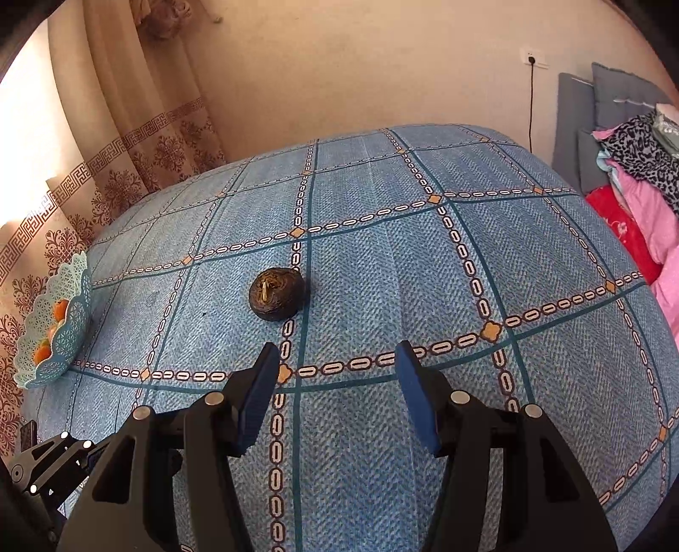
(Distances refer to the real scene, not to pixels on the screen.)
The direct distance between the spot at pixel (411,66) and the spot at pixel (163,408) works out to 121.6 cm.
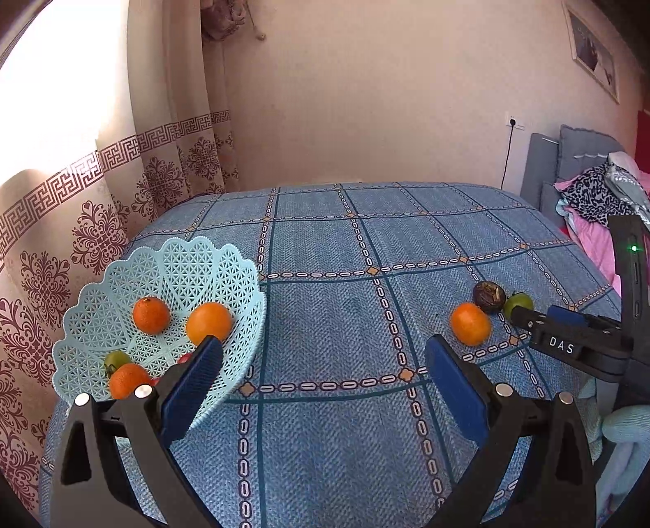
The direct distance between the spot at pixel (450,95) and the spot at pixel (312,297) works out to 127.2 cm.
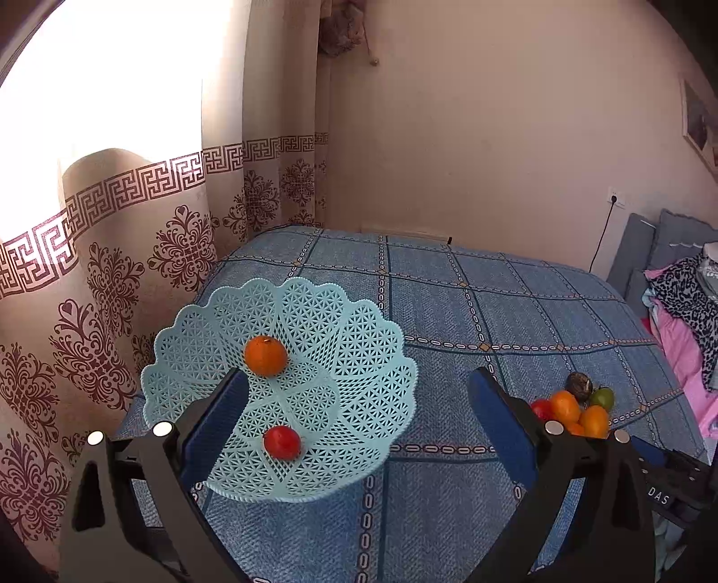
The direct distance between the spot at pixel (314,343) and the spot at pixel (444,387) works out to 13.9 cm.
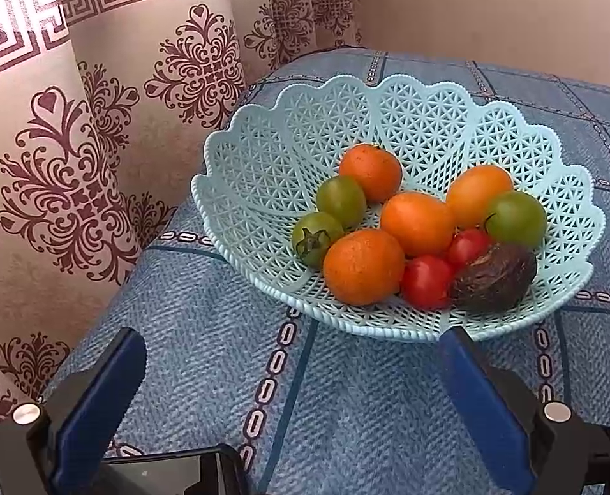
The direct distance between the spot at pixel (187,404) and the spot at pixel (255,349) works out to 4.2 cm.
